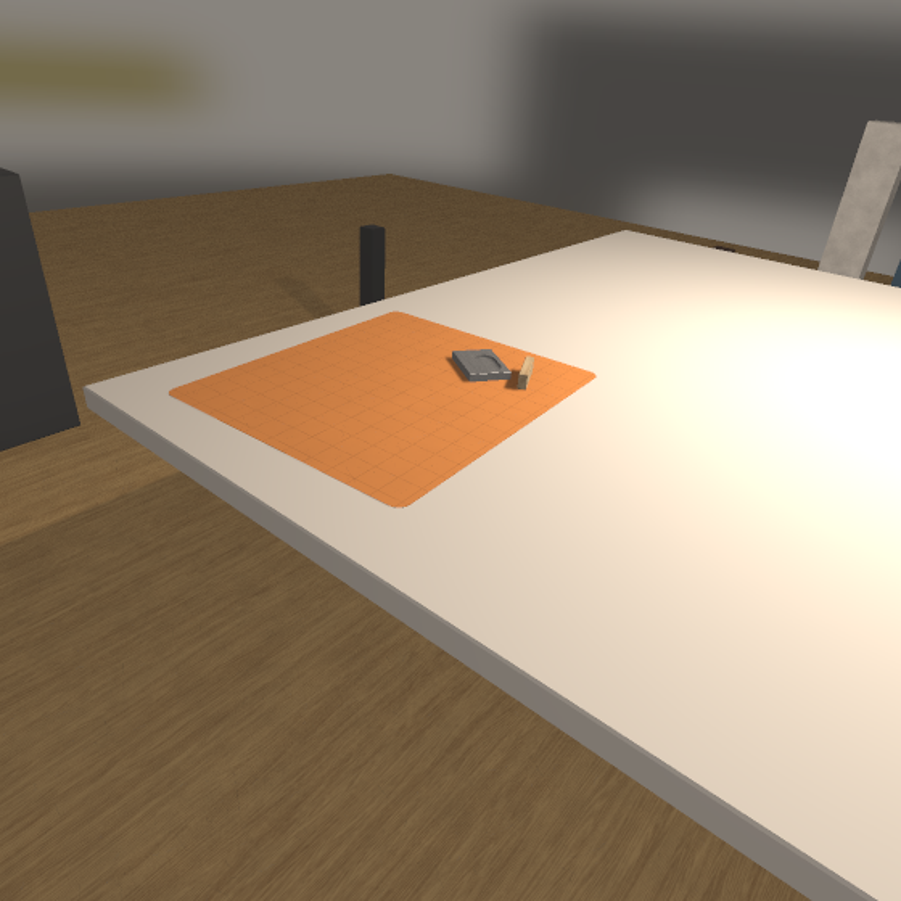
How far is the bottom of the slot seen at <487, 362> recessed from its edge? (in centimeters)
0.3

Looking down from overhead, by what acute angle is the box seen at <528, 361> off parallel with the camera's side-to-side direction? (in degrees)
76

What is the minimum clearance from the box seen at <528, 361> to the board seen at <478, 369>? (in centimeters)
1.3

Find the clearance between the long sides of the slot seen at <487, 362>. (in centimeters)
2.7

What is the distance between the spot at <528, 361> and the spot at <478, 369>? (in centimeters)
6.5

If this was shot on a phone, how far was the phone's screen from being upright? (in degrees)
30

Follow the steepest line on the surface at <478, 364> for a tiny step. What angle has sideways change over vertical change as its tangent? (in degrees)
84

